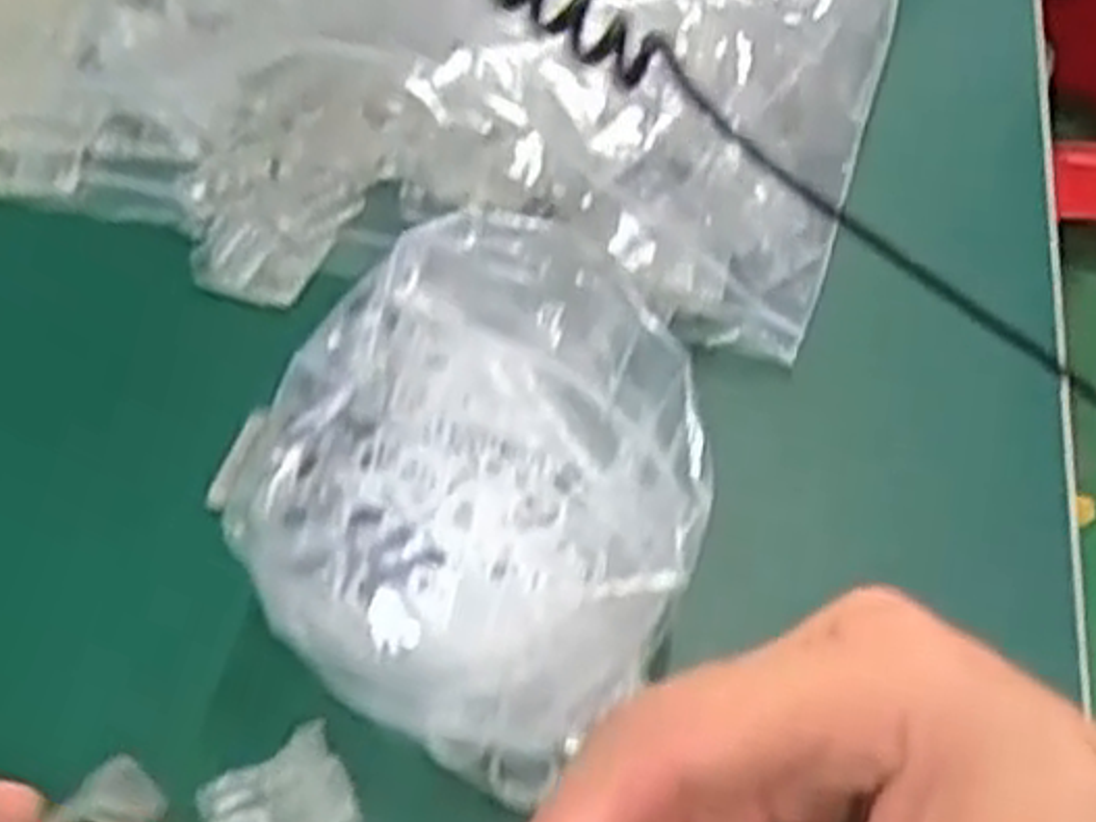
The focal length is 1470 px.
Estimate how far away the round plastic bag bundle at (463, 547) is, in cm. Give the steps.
Edges: (652, 312), (317, 679)
Physical span ~ 10.0 cm
Apparent span = sqrt((652 - 317)**2 + (679 - 312)**2) = 497 px
Depth = focal length * physical span / apparent span = 1470 * 10.0 / 497 = 29.6 cm
